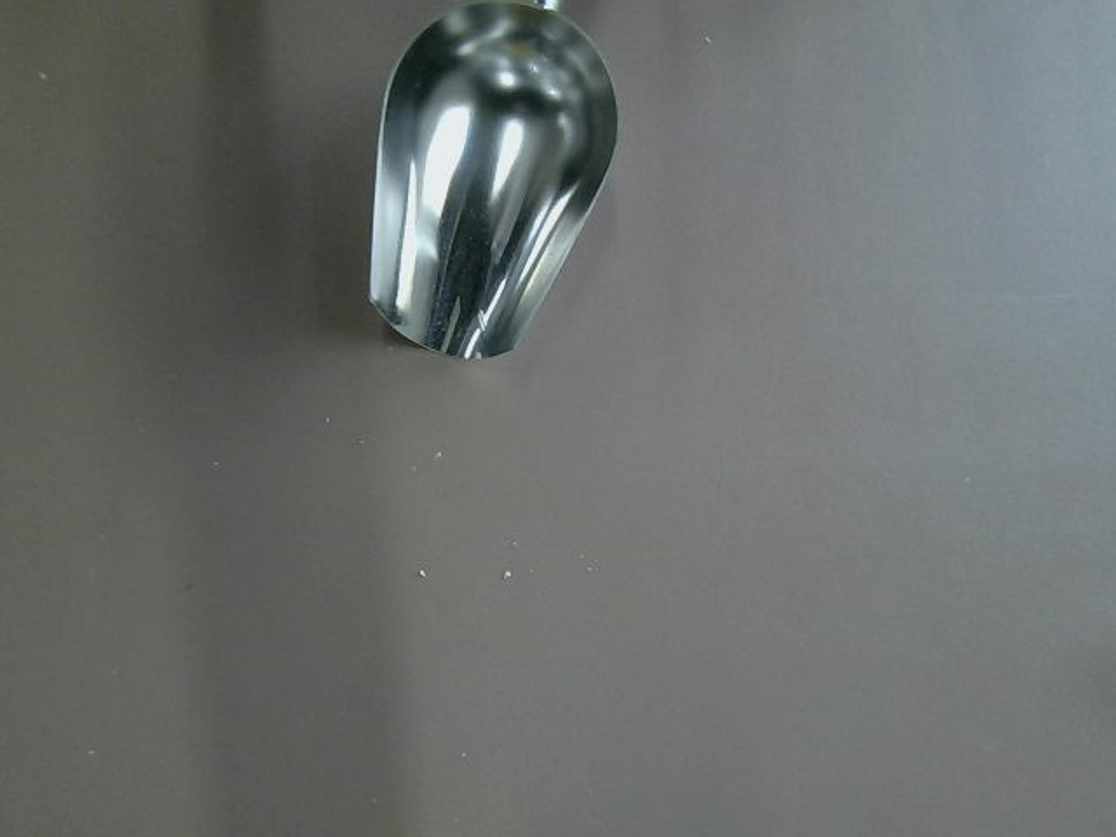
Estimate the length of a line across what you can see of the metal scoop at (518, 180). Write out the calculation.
Real size: about 9.5 cm
Opposite edges: (375, 163), (600, 190)
Size in pixels = sqrt((600 - 375)^2 + (190 - 163)^2) = 227 px
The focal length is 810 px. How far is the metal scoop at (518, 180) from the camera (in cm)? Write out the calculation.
Distance from the camera = focal length * real size / size in pixels = 810 * 9.5 / 227 = 33.9 cm
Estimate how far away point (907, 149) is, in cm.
37.7
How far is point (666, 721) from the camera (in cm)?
38.0
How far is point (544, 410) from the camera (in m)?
0.373
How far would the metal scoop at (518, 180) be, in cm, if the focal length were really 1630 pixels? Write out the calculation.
Distance from the camera = focal length * real size / size in pixels = 1630 * 9.5 / 227 = 68.2 cm
